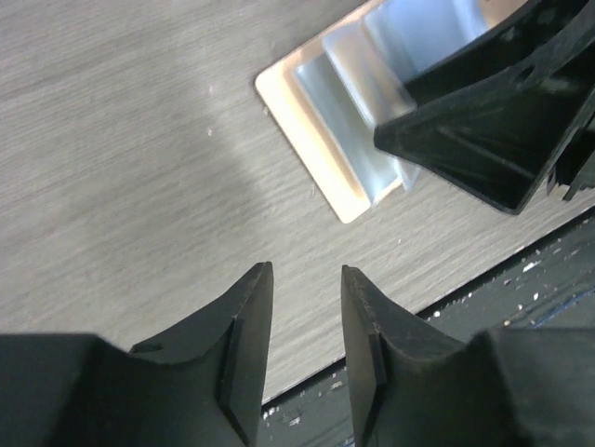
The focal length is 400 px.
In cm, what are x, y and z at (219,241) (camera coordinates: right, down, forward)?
(-4.6, 1.1, 24.1)

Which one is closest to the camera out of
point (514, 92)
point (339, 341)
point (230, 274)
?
point (514, 92)

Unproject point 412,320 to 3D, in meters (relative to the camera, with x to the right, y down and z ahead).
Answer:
(0.027, 0.022, 0.091)

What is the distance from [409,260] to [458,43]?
0.145 m

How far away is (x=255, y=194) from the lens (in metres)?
0.241

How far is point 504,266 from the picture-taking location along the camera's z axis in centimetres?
30.7

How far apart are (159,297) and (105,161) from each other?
0.082 m

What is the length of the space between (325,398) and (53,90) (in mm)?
250

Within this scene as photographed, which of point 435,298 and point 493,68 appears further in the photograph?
point 435,298

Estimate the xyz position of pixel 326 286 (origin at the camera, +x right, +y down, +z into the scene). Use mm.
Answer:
(20, 42, 267)

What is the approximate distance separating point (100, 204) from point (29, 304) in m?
0.066

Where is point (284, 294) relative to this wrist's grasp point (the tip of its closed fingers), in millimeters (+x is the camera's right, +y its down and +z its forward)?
(-10, 27, 110)

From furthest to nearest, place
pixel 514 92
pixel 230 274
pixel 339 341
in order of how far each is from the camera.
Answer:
pixel 339 341 → pixel 230 274 → pixel 514 92

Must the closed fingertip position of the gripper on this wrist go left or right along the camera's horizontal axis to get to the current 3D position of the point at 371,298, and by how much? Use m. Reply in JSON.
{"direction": "right", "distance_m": 0.017}

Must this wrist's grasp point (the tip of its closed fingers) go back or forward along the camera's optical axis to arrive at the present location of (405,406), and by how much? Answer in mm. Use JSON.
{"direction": "back", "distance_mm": 96}

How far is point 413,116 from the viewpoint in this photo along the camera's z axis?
190mm

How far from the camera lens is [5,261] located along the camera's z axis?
8.36 inches

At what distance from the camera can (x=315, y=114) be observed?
23.9 centimetres

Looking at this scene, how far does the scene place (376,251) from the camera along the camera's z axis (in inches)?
10.71

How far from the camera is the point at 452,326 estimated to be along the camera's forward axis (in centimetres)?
30.2

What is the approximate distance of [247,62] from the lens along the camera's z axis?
0.741 feet

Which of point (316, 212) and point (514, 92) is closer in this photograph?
point (514, 92)

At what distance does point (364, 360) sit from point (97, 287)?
0.630ft

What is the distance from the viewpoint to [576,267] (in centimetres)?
32.6

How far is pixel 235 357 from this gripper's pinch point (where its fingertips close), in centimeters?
7.3

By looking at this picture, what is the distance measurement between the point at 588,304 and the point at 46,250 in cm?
40.6

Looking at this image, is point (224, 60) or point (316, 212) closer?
point (224, 60)
